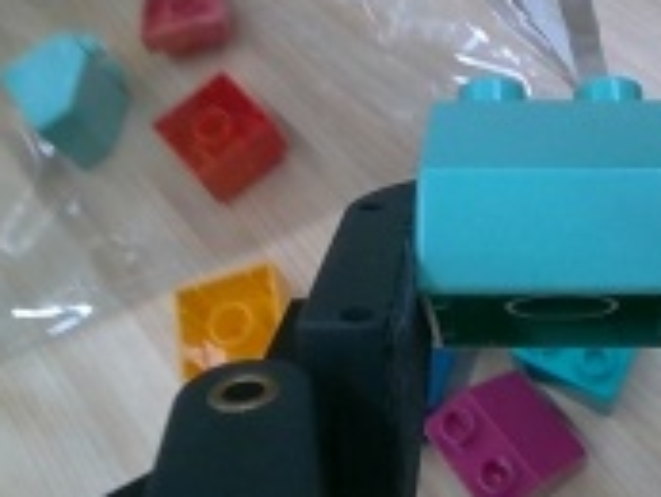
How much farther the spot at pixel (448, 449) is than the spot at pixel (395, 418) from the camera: 14.0 cm.
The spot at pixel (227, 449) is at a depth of 6.6 cm.
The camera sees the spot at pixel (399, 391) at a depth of 7.6 cm.
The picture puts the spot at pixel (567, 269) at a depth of 8.4 cm.
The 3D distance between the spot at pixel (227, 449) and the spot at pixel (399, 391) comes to 1.7 cm.
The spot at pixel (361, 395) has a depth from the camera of 7.4 cm.
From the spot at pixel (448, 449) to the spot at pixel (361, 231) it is 13.7 cm.
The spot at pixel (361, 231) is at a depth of 9.2 cm.
